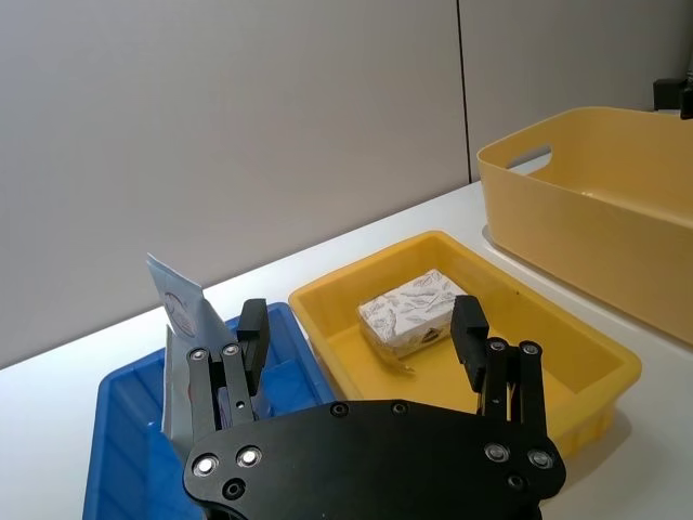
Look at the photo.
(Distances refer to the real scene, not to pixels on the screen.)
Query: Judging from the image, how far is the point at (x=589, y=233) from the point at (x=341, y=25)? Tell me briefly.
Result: Looks like 33.6cm.
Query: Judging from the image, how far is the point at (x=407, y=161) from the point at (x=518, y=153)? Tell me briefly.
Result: Looks like 16.0cm.
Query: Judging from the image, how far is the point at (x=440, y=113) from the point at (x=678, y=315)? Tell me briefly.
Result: Looks like 38.0cm.
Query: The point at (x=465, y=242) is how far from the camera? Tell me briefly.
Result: About 54.0cm.
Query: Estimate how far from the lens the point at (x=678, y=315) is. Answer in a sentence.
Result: The depth is 32.6cm.
